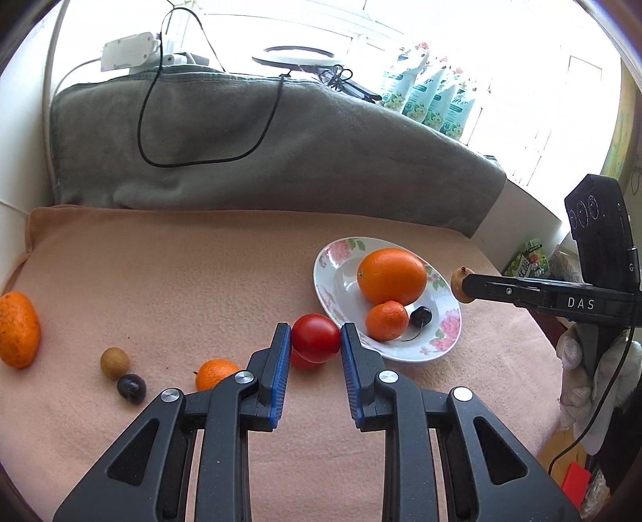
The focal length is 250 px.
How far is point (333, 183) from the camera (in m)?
0.318
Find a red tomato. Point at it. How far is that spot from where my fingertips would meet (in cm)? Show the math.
Where the fingertips would meet: at (315, 331), depth ≈ 13.1 cm
Red tomato: at (317, 337), depth ≈ 11.1 cm
Forward = object depth - fingertip depth = 11.1 - 13.1 = -2.0 cm
Right of the fingertips ≈ 0.1 cm
Down from the fingertips ≈ -0.2 cm
Total distance = √(forward² + right² + down²) = √((-2.0)² + 0.1² + (-0.2)²) = 2.0 cm
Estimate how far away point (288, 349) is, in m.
0.106
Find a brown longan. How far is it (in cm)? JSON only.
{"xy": [114, 363], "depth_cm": 13.0}
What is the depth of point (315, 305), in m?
0.250
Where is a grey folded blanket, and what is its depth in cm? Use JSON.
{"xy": [281, 151], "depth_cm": 27.0}
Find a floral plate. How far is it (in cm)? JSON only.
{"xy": [333, 280], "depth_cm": 26.1}
